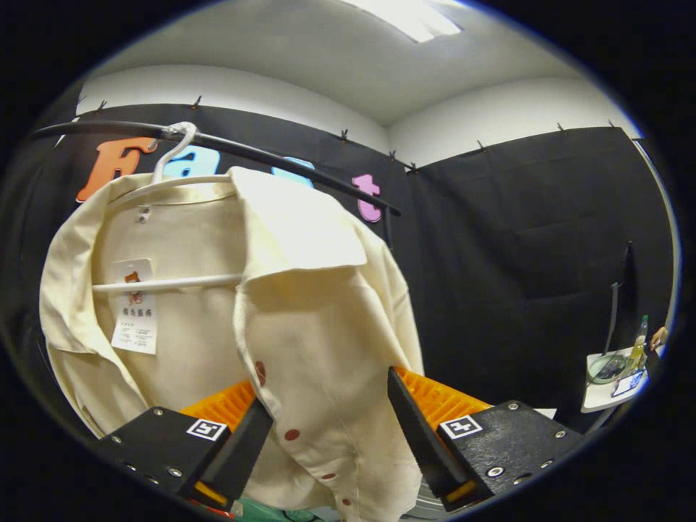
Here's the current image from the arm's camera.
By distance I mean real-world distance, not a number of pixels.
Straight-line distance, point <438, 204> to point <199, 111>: 153.6 cm.
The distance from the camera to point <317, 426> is 13.6 cm.
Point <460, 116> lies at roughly 161.9 cm from the camera.
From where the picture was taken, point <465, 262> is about 130.8 cm away.
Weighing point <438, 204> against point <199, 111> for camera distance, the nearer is point <199, 111>.
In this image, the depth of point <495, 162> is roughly 117.6 cm.
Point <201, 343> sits 15.1 cm from the camera.
